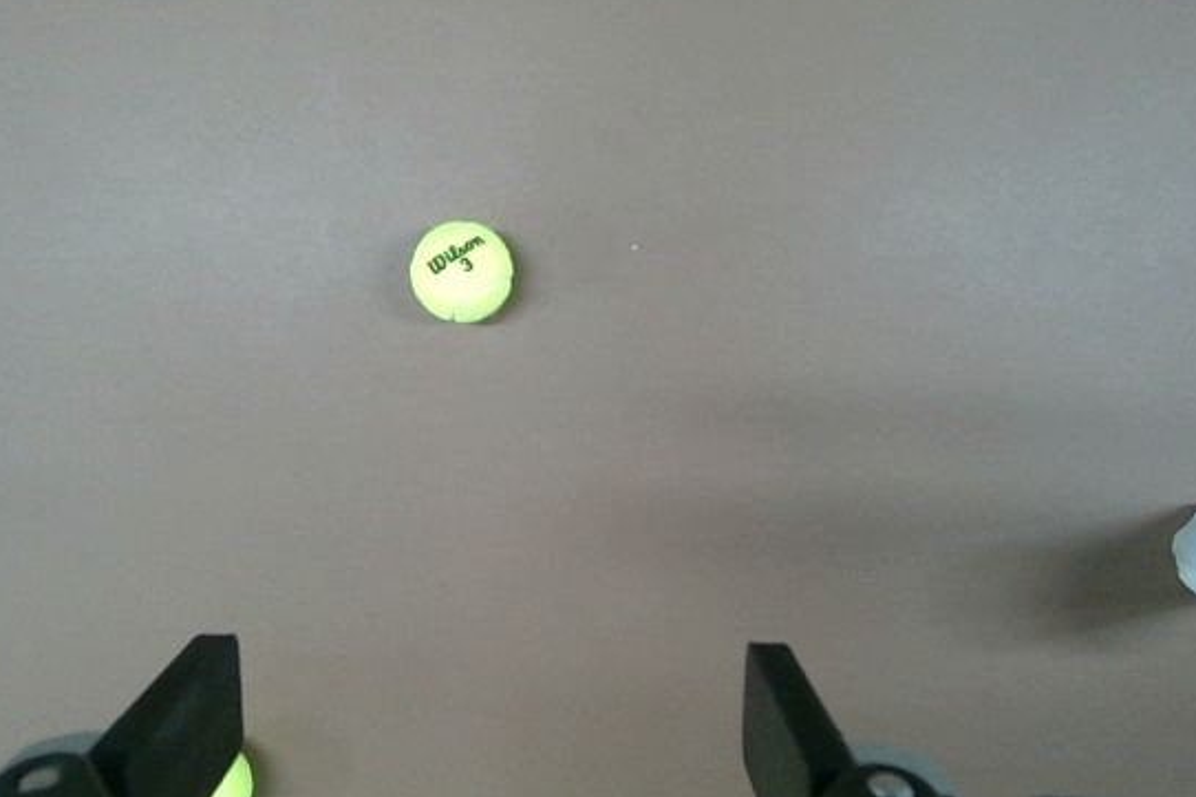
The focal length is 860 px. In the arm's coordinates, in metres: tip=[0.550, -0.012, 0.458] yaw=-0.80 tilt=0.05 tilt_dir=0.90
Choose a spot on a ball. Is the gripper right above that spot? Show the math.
Ball: pixel (460, 270)
Where the gripper would land: (539, 425)
Gap right in the picture: about -0.047 m
Gap up in the picture: about 0.110 m
Picture right, in the arm's axes = (cos(yaw), sin(yaw)) = (cos(-0.80), sin(-0.80)) = (0.697, -0.717)
Picture up, in the arm's axes = (-sin(yaw), cos(yaw)) = (0.717, 0.697)
Move = gap right * picture right + gap up * picture up = -0.047 * (0.697, -0.717) + 0.110 * (0.717, 0.697) = (0.046, 0.110) m
New position = tip + move = (0.550, -0.012) + (0.046, 0.110) = (0.596, 0.098) m
Length of the move = sqrt(0.046^2 + 0.110^2) = 0.119 m
Lined up (within 0.02 m)? 0.119 >= 0.02, so no
